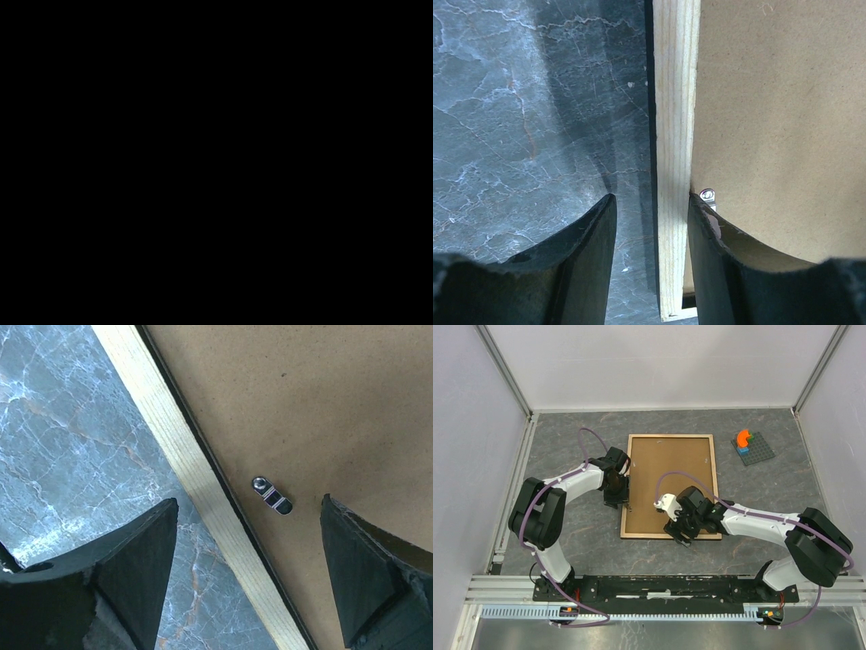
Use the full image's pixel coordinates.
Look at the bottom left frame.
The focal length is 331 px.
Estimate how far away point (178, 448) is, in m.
0.143
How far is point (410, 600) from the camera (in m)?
0.066
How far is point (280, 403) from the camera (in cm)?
14.6
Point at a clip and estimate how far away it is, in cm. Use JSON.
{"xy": [272, 495], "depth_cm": 15.7}
